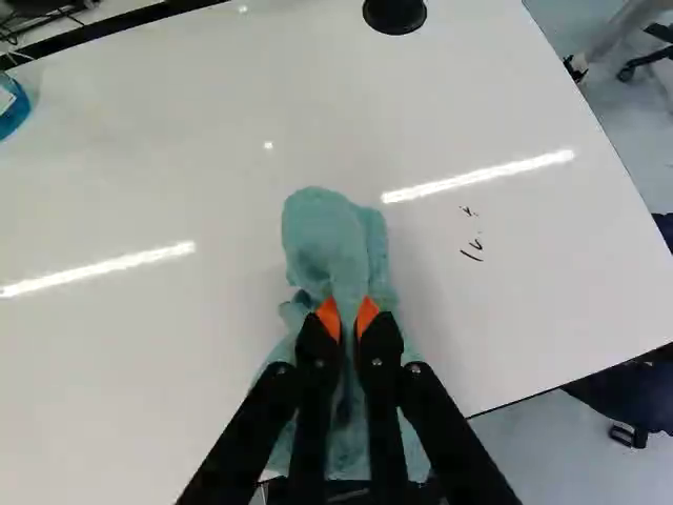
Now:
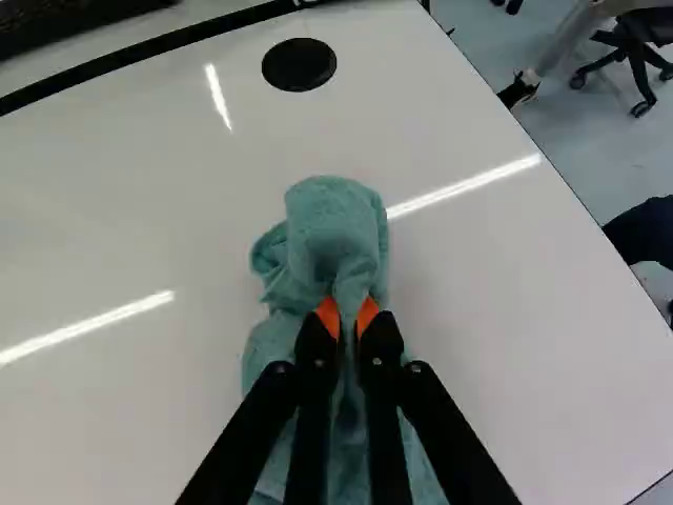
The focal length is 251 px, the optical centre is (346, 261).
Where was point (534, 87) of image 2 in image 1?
[581, 74]
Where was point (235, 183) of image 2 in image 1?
[340, 103]
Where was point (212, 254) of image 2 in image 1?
[323, 154]
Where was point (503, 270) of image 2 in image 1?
[549, 192]
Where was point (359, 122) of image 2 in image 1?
[444, 64]
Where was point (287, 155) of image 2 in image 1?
[383, 85]
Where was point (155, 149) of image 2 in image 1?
[274, 69]
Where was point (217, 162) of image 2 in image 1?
[326, 84]
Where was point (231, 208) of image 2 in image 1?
[338, 122]
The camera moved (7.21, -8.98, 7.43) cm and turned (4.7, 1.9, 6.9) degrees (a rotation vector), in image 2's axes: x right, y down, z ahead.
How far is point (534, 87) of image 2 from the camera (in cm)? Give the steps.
Same point in image 1: (581, 74)
Lens distortion: too large to triangulate
Estimated depth ≈ 117.7 cm
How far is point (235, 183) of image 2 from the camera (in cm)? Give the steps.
Same point in image 1: (340, 103)
Lens distortion: small
Corrected for the turn = (340, 103) rotated by (-4.7, -1.9, -6.9) degrees = (315, 132)
Shift in x = 315 − 235 = 80 px
Pixels from centre = 315 − 346 = -31 px
Depth = (focal length × move right − pixels from centre × move ahead) ÷ shift = (251 × 7.21 − (-31) × 7.43) ÷ 80 = (1809.71 − (-230.33)) ÷ 80 = 2040.04 ÷ 80 = 25.5 cm
